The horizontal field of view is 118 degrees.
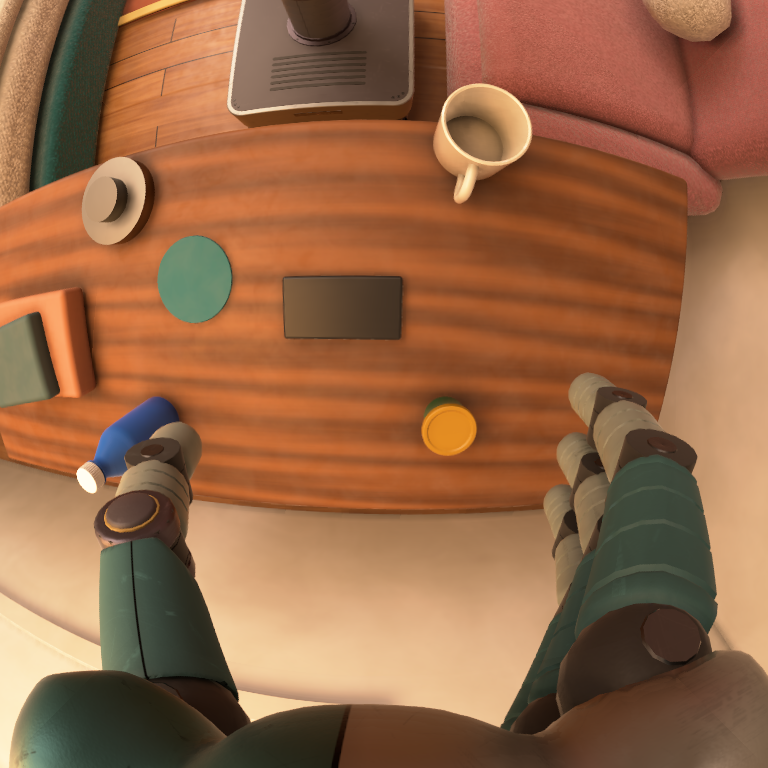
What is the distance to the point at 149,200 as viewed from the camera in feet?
1.20

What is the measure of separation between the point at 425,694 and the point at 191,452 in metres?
1.01

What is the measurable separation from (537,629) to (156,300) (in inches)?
51.14

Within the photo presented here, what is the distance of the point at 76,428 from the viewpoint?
0.48m

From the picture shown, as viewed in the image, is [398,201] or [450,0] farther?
[450,0]

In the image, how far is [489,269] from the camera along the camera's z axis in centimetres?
41.0

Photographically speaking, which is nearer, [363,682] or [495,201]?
[495,201]

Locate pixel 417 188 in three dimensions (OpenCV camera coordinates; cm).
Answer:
(3.8, -22.1, 38.0)

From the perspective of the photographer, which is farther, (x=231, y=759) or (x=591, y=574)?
(x=591, y=574)

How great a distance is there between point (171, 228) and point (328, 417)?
321mm

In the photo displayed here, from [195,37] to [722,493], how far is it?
2.63 m

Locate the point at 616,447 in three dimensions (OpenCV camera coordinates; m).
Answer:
(0.085, 0.023, 0.116)

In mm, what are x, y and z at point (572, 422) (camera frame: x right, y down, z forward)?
(264, 54, 473)

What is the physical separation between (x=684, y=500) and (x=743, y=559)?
1.40 metres

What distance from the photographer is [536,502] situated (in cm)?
51.7

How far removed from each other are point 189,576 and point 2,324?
2.111ft

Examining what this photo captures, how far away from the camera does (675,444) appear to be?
99 millimetres

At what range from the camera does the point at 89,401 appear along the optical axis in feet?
1.53

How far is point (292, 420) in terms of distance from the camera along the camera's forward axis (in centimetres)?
47.3

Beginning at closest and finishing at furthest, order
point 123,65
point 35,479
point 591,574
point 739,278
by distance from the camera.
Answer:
point 591,574, point 739,278, point 123,65, point 35,479

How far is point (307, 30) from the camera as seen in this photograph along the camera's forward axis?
0.67 metres

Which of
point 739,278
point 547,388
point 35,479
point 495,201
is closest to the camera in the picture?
point 495,201

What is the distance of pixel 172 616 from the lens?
2.96 inches
